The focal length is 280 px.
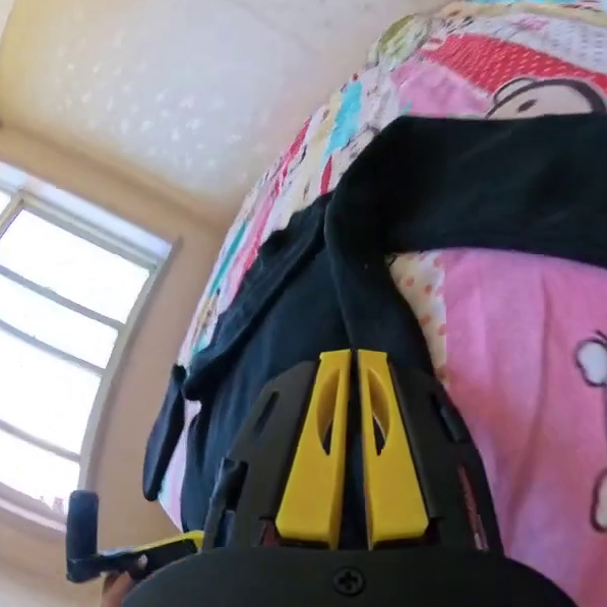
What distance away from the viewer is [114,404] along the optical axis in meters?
1.444

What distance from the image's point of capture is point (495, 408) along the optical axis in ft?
0.390

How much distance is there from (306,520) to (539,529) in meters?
0.110

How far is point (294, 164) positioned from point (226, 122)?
896 millimetres

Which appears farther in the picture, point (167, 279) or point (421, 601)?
point (167, 279)

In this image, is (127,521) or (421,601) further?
(127,521)

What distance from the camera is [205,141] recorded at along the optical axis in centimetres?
169.1

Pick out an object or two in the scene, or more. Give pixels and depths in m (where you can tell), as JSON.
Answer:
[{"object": "shirt", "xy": [593, 197]}, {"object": "cover", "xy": [571, 431], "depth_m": 0.079}]

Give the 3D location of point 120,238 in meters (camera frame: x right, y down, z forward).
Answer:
(-1.401, -0.543, 1.983)

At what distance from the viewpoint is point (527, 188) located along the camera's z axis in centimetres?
15.8

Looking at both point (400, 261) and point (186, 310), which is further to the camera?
point (186, 310)

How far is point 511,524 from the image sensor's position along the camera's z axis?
0.258 ft

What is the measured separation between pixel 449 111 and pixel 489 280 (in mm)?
326

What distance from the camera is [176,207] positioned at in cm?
211.6

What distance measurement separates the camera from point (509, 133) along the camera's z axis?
192mm

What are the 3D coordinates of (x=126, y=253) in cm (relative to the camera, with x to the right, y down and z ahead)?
(-135.2, -42.4, 200.5)

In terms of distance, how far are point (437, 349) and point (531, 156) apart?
0.174 metres

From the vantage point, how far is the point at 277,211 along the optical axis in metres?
0.837
